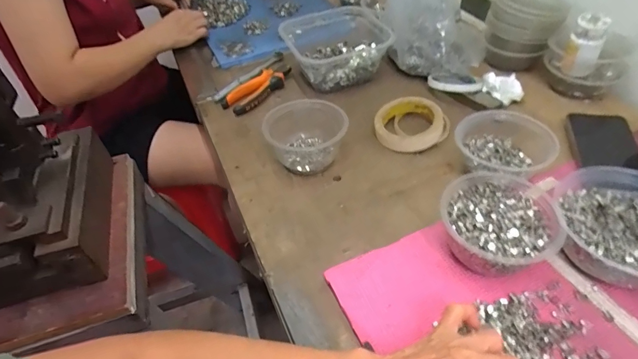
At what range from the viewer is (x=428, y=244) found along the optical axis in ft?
1.486

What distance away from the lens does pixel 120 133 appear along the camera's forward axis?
952mm

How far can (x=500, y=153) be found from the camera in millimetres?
515

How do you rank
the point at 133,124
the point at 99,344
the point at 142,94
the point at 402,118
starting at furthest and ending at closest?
the point at 133,124, the point at 142,94, the point at 402,118, the point at 99,344

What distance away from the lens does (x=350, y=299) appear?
40.1 cm

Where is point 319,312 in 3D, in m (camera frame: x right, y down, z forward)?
(0.001, 0.139, 0.415)

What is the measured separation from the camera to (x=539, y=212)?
1.358 ft

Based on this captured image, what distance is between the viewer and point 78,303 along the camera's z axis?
1.597ft

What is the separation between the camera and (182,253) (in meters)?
0.845

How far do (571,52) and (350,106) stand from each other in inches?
13.61

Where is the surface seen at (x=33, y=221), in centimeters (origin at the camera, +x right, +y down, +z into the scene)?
(-32.6, 4.8, 45.4)

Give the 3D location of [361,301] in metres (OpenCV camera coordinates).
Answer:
(0.043, 0.123, 0.400)

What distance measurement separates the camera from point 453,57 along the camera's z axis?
0.666 m

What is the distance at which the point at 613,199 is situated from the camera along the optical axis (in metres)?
0.433

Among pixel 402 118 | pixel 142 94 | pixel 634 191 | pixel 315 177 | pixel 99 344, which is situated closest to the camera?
pixel 99 344

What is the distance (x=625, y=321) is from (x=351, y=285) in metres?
0.260

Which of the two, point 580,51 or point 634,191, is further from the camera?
point 580,51

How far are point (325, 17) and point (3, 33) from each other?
55.8cm

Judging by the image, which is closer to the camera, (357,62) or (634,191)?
(634,191)

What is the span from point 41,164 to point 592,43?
2.459ft

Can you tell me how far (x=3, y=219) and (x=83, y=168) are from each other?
0.347 ft

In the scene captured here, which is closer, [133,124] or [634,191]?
[634,191]

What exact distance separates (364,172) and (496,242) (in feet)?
0.698
